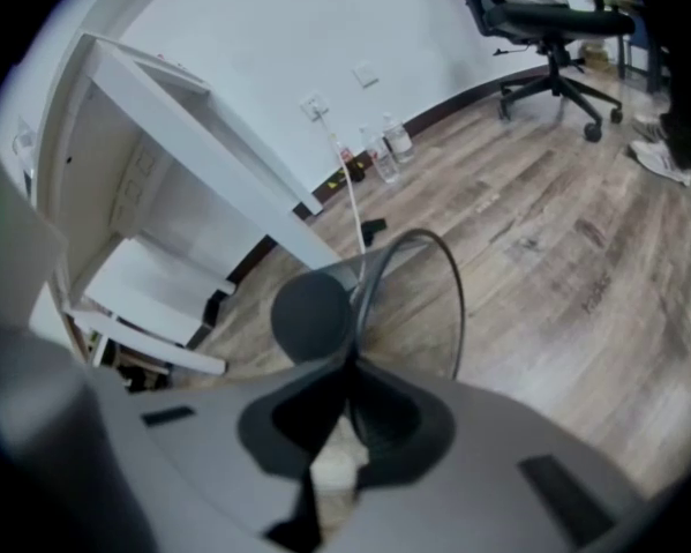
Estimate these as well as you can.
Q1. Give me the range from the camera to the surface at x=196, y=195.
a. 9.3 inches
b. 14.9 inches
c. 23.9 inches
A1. c

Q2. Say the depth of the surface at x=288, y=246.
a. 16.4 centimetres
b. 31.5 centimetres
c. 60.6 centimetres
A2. b

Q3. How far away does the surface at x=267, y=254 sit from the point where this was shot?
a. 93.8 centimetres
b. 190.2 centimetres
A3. a

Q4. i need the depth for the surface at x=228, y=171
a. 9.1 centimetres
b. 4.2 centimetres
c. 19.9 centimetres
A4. c

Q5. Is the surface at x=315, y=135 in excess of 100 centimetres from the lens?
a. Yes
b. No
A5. b

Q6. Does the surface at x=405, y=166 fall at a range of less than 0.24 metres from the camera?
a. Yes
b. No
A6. b

